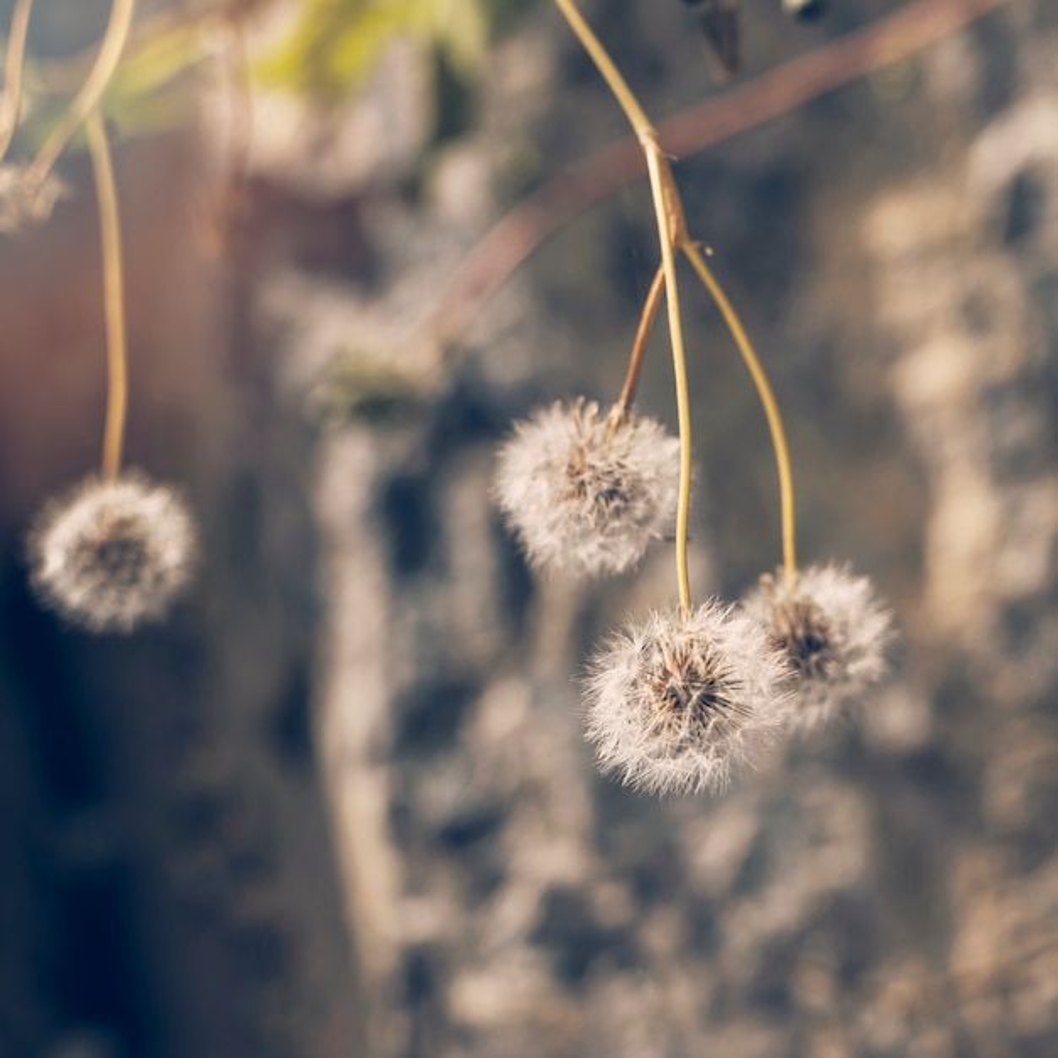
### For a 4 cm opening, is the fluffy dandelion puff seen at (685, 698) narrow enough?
Yes

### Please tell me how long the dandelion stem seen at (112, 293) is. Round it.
6 cm

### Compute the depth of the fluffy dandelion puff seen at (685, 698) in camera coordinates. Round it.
20 cm

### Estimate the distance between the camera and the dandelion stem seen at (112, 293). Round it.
27 cm

